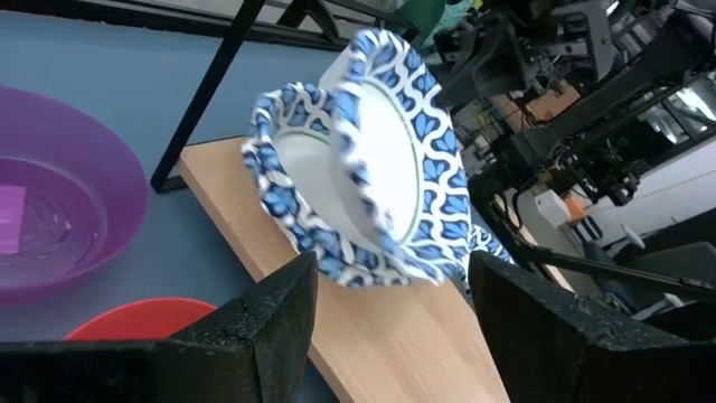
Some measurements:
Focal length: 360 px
With pixel x increasing to the right, is the image centre's x minus the purple bowl located at (73, 183)'s x-coordinate negative or positive?
[A] positive
[B] negative
-> [A]
Suppose the picture is shown in a mirror. Does the purple bowl located at (73, 183) then appear on the right?
[A] no
[B] yes
-> [B]
